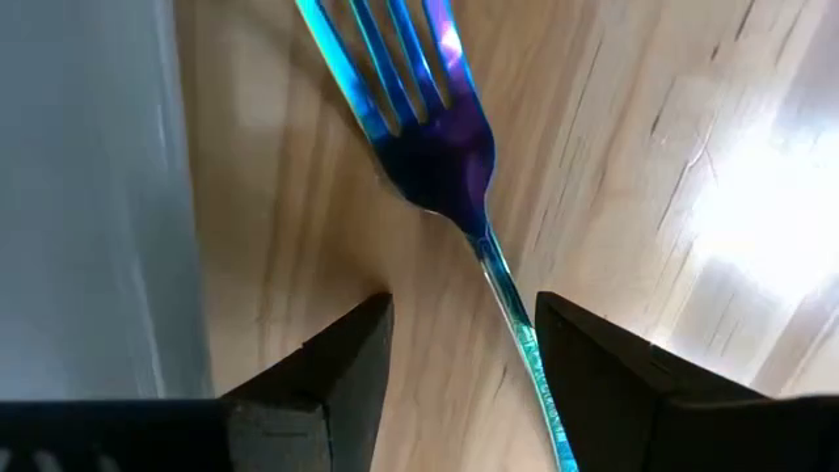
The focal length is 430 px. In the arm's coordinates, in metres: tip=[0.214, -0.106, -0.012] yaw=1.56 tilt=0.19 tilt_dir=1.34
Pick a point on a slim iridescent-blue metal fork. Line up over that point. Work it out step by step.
Slim iridescent-blue metal fork: pixel (433, 144)
Going straight down, the gripper lands at: (469, 311)
Offset right in the picture ≈ -0.011 m
Offset up in the picture ≈ 0.043 m
Picture right, in the arm's axes = (cos(yaw), sin(yaw)) = (cos(1.56), sin(1.56)) = (0.011, 1.000)
Picture up, in the arm's axes = (-sin(yaw), cos(yaw)) = (-1.000, 0.011)
Move = offset right * picture right + offset up * picture up = -0.011 * (0.011, 1.000) + 0.043 * (-1.000, 0.011) = (-0.043, -0.011) m
New position = tip + move = (0.214, -0.106) + (-0.043, -0.011) = (0.171, -0.117) m
Distance to move = sqrt((-0.043)^2 + (-0.011)^2) = 0.044 m
Lined up already (within 0.02 m)? 0.044 >= 0.02, so no
